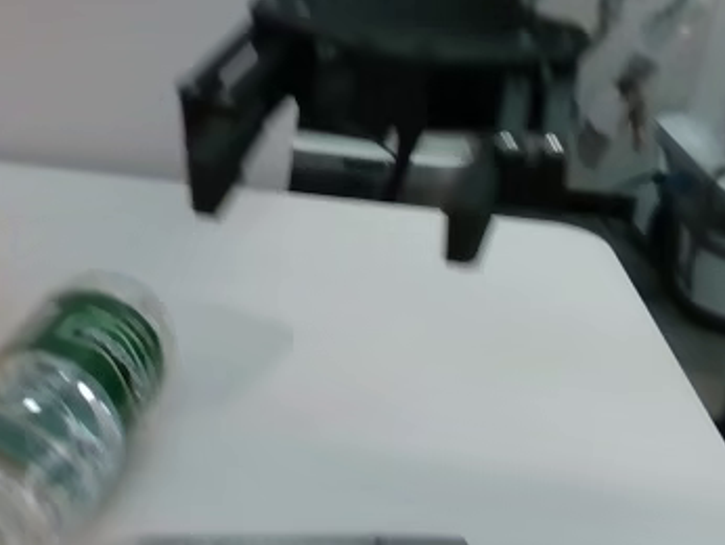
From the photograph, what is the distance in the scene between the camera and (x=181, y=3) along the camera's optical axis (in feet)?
2.421

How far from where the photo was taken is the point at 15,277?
613 millimetres

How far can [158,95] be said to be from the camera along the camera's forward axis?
0.760m

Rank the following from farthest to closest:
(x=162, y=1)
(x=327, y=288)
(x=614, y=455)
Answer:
(x=162, y=1), (x=327, y=288), (x=614, y=455)

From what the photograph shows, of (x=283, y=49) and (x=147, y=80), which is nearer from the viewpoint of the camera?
(x=283, y=49)

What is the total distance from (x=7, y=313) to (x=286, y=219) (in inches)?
7.81

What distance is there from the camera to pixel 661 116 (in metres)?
2.935

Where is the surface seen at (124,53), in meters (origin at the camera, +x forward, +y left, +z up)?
(0.747, 0.141, 0.130)

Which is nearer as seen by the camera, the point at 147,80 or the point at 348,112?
the point at 348,112

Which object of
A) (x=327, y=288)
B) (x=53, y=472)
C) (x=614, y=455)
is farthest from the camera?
(x=327, y=288)

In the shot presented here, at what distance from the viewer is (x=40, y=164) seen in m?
0.770

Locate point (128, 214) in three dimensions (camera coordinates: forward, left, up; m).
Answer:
(0.704, 0.130, 0.032)

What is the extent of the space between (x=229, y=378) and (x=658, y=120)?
2508mm

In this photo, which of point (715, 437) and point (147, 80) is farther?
point (147, 80)

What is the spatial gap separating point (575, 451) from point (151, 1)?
1.214 ft

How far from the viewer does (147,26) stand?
29.21 inches

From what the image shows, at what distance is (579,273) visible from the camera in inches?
28.23

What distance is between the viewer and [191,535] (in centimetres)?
43.2

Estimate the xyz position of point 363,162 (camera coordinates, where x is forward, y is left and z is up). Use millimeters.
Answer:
(2446, -2, 212)

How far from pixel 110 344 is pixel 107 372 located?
0.012 meters

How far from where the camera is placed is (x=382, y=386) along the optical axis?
1.860 ft

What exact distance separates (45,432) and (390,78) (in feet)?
0.534

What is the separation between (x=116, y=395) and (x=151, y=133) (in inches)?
13.98
